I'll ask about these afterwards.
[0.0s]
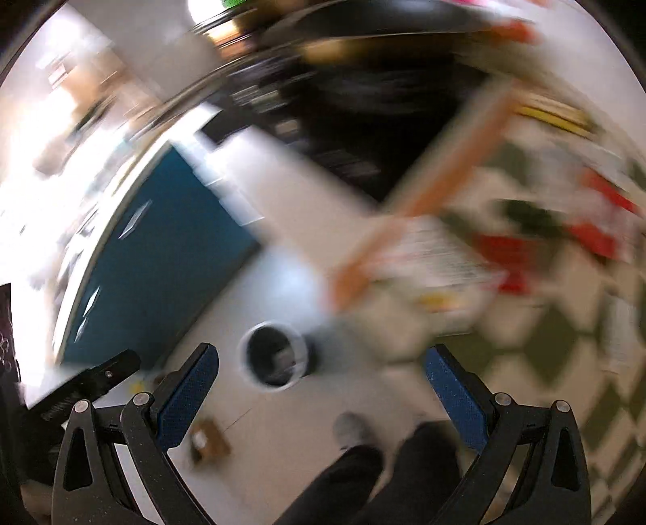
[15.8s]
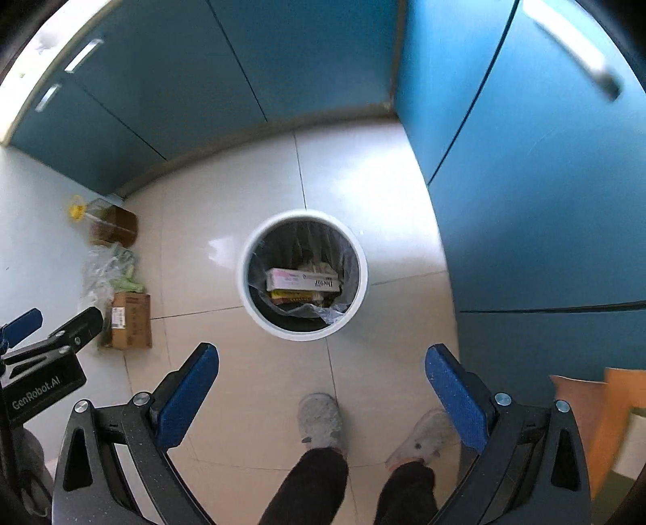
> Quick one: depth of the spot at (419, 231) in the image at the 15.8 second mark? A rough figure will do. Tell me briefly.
69cm.
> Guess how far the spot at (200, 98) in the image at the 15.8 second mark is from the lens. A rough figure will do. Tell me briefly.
52cm from the camera.
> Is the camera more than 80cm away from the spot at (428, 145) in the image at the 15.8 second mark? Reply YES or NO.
NO
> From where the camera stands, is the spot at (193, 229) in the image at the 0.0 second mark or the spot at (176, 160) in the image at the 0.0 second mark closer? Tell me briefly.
The spot at (176, 160) in the image at the 0.0 second mark is the nearer one.
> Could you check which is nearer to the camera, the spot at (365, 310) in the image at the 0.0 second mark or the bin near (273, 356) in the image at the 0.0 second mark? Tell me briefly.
The spot at (365, 310) in the image at the 0.0 second mark is in front.
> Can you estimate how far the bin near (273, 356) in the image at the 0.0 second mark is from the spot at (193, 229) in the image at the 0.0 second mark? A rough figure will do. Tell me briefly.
It's about 61cm.
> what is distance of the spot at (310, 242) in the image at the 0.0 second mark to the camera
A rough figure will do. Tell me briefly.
Somewhere near 29cm.
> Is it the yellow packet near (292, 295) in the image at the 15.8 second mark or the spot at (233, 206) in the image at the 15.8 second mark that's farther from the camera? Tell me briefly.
I think the spot at (233, 206) in the image at the 15.8 second mark.
